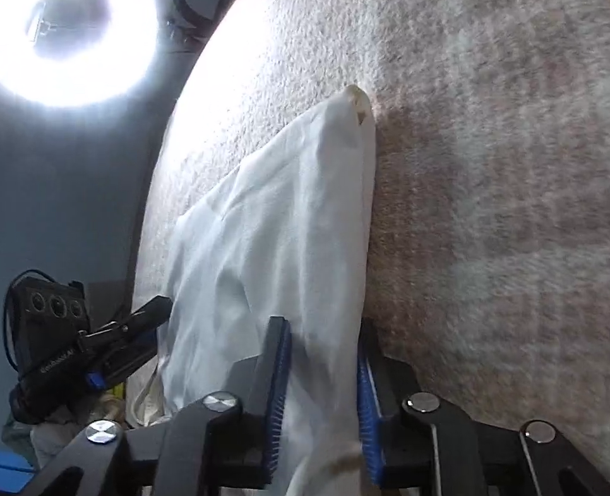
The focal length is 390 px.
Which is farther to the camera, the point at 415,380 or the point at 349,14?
the point at 349,14

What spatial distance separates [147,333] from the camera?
29.7cm

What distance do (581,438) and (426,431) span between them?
0.116 ft

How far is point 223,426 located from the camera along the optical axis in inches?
3.03

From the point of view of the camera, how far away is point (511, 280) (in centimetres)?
8.3

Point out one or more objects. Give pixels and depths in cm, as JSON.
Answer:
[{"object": "cream garment", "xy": [271, 229], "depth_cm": 15.4}]

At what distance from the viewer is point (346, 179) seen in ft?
0.417

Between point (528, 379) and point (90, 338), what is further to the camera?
point (90, 338)

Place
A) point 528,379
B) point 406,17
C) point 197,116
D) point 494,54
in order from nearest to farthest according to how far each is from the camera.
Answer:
point 528,379 < point 494,54 < point 406,17 < point 197,116

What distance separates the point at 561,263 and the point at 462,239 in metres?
0.029

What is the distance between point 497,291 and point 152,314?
243 millimetres

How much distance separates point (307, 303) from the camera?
12.5 cm

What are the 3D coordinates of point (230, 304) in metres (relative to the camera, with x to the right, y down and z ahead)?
(-0.033, 0.025, 0.171)

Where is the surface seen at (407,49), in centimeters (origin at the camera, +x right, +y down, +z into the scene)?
(3.8, -7.3, 12.6)

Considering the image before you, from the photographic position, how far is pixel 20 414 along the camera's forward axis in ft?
0.773

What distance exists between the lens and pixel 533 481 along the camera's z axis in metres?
0.054

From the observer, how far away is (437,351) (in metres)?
0.097

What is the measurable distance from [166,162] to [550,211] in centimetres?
52.1
